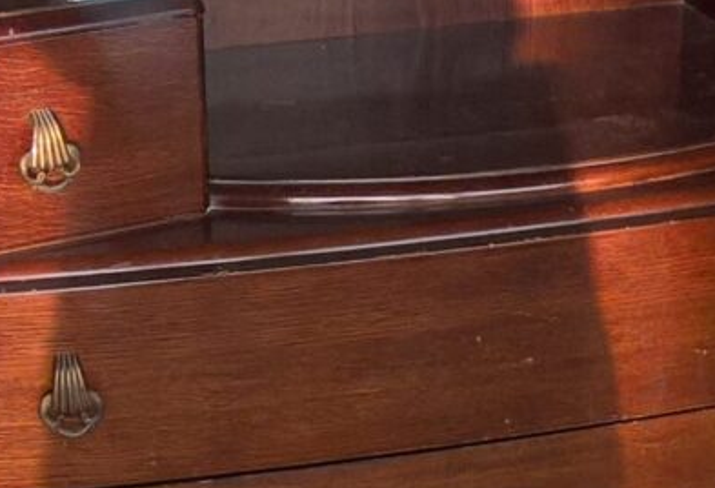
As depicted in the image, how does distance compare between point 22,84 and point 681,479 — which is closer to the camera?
point 22,84

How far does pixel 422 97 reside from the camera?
162 centimetres

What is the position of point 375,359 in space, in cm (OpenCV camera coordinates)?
(1, 9, 145)

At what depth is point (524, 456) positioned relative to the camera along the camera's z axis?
1.52 meters

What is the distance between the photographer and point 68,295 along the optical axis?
1365mm

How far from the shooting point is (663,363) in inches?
59.9

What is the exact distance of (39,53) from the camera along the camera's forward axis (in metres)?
1.31

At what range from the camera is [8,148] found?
1323mm

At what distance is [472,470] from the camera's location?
151cm

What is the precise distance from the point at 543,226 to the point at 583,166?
0.06 meters

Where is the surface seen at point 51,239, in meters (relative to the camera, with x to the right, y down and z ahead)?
(-0.22, 0.00, 1.37)

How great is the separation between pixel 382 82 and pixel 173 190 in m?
0.32

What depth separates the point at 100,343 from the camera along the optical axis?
1.39 metres

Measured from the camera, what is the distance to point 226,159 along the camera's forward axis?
149cm

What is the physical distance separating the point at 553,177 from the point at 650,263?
106 millimetres

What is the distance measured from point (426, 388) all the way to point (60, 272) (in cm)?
30

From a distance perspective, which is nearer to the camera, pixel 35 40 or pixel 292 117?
pixel 35 40

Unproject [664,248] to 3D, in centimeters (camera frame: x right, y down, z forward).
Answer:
(24, 0, 148)

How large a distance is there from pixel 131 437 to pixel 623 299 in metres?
0.40

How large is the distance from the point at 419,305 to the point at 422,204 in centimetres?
8
